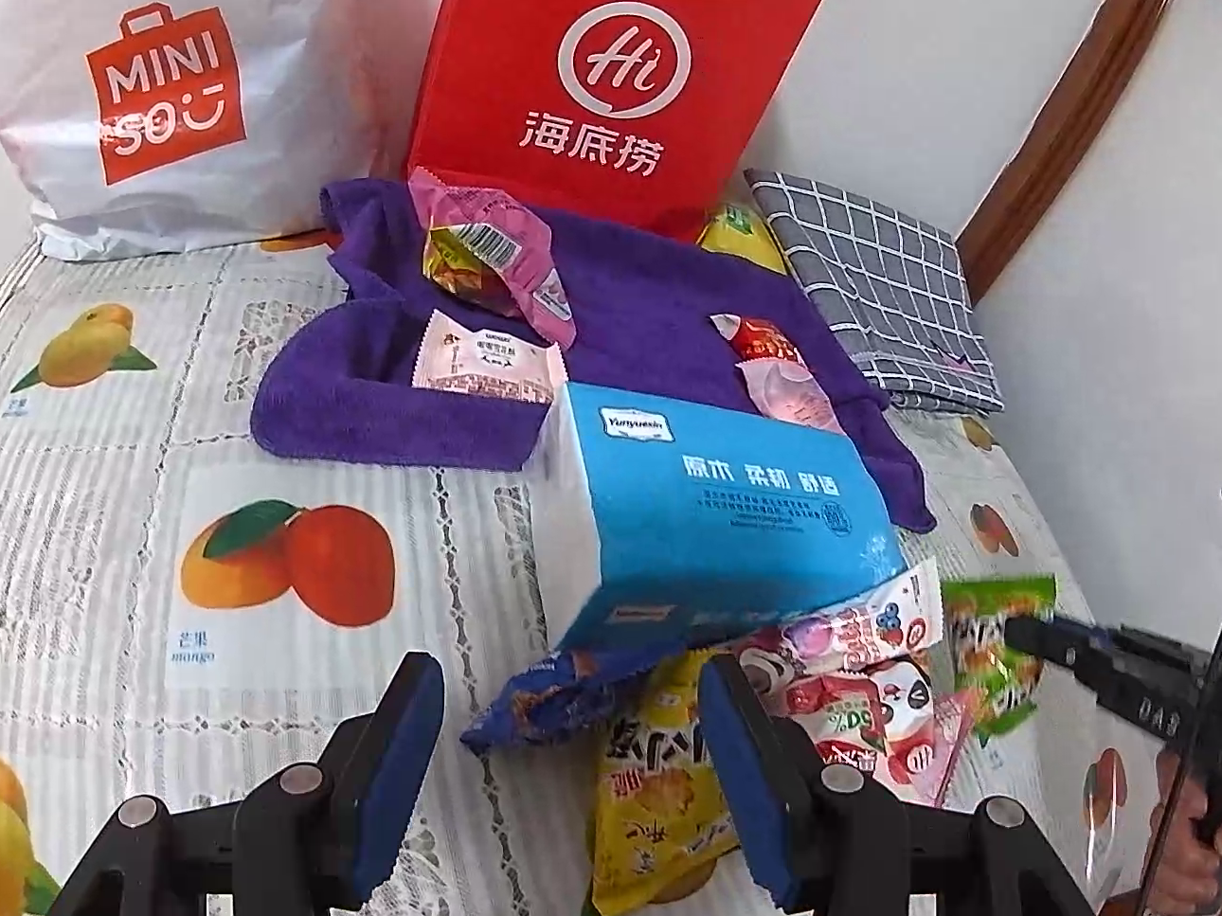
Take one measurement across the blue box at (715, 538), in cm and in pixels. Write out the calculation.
True size ≈ 9.3 cm
Edges: (708, 406), (722, 638)
Apparent size = sqrt((722 - 708)^2 + (638 - 406)^2) = 232 px
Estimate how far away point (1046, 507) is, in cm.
56.1
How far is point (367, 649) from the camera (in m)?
0.190
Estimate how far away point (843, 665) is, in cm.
20.2
